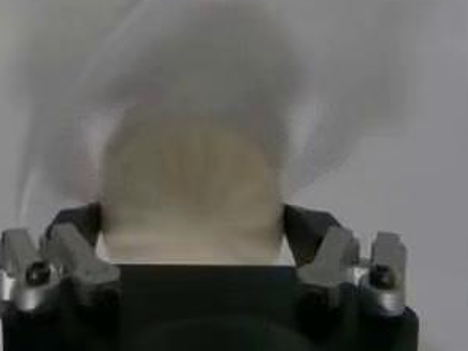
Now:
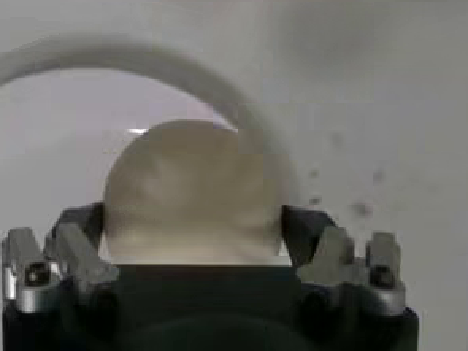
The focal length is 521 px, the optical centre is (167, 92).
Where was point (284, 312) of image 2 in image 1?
on the gripper
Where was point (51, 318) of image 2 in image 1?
on the gripper
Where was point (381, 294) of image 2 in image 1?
on the gripper
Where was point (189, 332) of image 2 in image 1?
on the gripper
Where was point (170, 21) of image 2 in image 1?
out of view
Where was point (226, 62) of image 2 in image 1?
out of view
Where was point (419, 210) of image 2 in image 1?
out of view
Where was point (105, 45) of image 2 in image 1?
out of view
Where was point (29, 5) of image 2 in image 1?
out of view
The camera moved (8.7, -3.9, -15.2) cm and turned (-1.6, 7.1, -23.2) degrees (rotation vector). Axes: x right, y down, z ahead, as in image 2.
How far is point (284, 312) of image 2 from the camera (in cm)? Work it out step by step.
Match in image 1: it moves with the camera, so can't triangulate
Depth ≈ 14.7 cm
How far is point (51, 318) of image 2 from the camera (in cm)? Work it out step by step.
Match in image 1: it moves with the camera, so can't triangulate
Depth ≈ 14.1 cm
